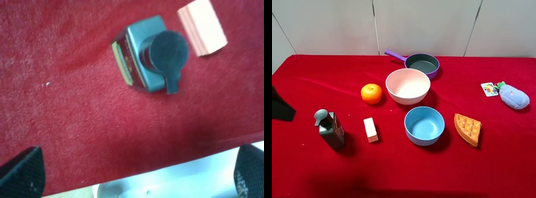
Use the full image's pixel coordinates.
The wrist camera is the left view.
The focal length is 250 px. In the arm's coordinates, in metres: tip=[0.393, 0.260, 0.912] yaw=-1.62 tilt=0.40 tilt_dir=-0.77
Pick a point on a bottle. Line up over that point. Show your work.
Bottle: pixel (150, 55)
Going straight down, the gripper lands at: (93, 108)
Gap right in the picture ≈ 0.027 m
Gap up in the picture ≈ 0.056 m
Picture right, in the arm's axes = (cos(yaw), sin(yaw)) = (cos(-1.62), sin(-1.62)) = (-0.049, -0.999)
Picture up, in the arm's axes = (-sin(yaw), cos(yaw)) = (0.999, -0.049)
Move = gap right × picture right + gap up × picture up = 0.027 × (-0.049, -0.999) + 0.056 × (0.999, -0.049) = (0.055, -0.030) m
New position = tip + move = (0.393, 0.260) + (0.055, -0.030) = (0.448, 0.230) m
Length of the move = √(0.055² + (-0.030)²) = 0.063 m
Lined up already (within 0.02 m)? 0.063 ≥ 0.02, so no
